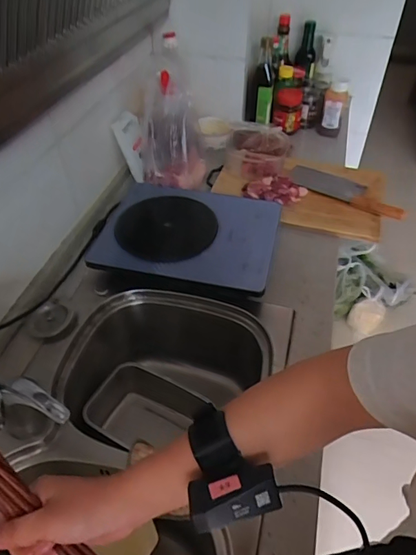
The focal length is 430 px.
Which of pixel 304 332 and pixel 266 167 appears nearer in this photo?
pixel 304 332

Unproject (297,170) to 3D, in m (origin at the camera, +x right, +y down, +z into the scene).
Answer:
(0.218, -0.261, 1.046)

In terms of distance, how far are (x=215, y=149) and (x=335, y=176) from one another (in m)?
0.32

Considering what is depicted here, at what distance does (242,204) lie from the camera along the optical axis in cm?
91.1

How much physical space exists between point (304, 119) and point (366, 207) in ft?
1.28

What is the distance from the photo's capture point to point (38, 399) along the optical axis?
0.53m

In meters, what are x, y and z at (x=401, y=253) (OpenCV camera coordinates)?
(0.729, -0.090, 1.618)

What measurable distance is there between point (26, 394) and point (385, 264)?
143.1 cm

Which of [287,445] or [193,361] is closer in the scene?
[287,445]

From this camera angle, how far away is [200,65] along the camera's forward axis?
3.625 feet

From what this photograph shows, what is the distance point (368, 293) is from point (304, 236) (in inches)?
29.91

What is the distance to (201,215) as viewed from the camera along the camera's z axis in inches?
35.17

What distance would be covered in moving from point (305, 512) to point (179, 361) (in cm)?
40.4

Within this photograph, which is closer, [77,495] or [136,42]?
[77,495]

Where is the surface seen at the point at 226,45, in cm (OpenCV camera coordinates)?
(4.6, -55.9, 103.1)

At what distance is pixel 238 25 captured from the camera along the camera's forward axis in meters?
0.96

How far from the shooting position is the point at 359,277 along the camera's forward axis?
154.9cm

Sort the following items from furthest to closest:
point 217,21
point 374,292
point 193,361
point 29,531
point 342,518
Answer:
point 374,292, point 342,518, point 217,21, point 193,361, point 29,531

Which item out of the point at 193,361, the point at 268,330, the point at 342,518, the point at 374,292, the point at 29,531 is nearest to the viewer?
the point at 29,531

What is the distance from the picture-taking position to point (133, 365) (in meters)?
0.81

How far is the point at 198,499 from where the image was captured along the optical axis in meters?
0.33

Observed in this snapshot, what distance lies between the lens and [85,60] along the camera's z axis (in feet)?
3.33

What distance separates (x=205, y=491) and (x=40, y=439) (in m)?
0.39
